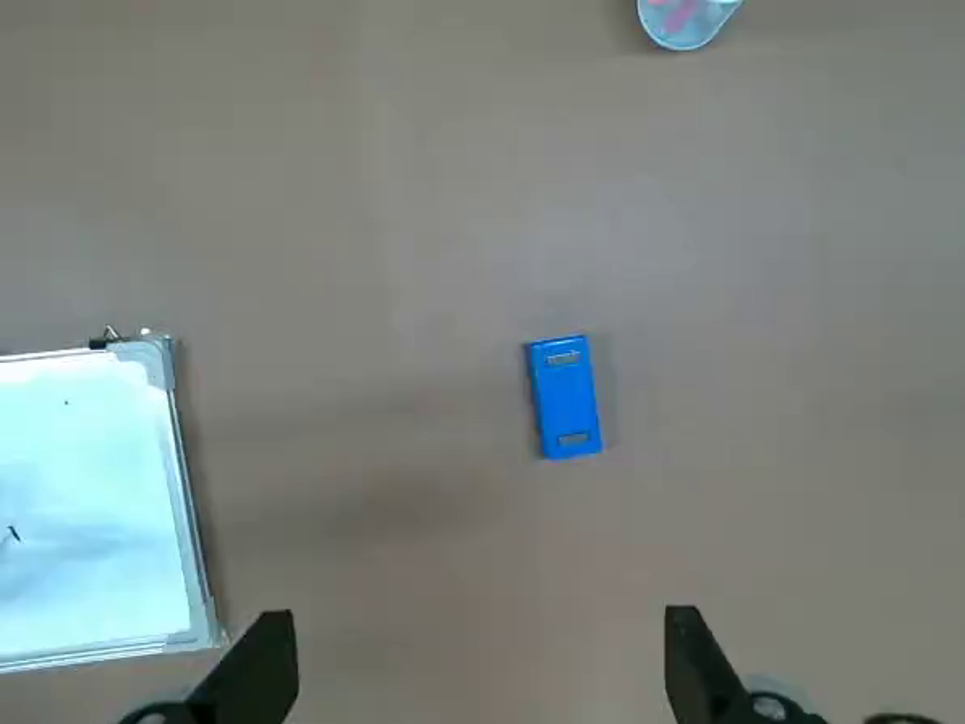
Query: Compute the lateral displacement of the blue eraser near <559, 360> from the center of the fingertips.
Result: Right 4.2 cm
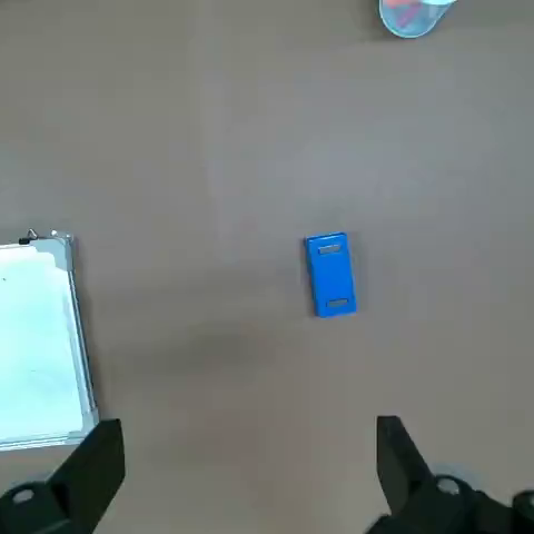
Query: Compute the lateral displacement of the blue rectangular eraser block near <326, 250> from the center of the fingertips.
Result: Right 7.1 cm
